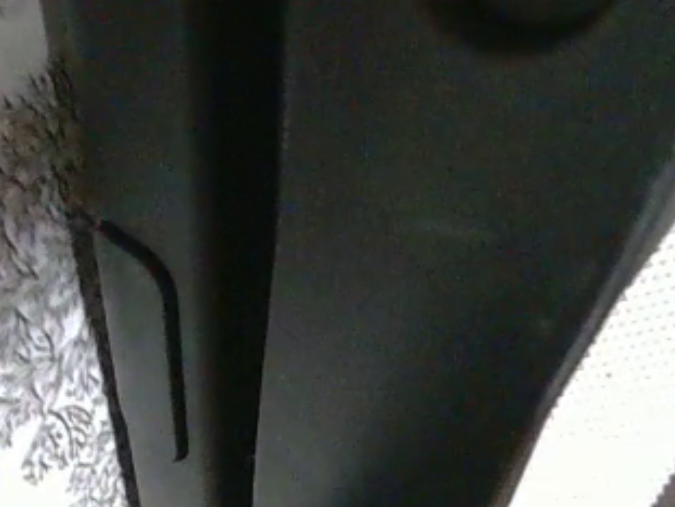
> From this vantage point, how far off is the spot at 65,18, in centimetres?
The spot at 65,18 sits about 9.4 centimetres away.
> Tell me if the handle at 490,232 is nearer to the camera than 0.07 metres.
yes
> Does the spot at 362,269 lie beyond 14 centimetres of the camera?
no
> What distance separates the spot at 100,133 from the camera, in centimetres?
9.7 centimetres or so.
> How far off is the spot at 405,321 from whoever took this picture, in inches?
Approximately 2.5 inches.
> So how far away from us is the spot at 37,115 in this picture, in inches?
That's 4.1 inches.
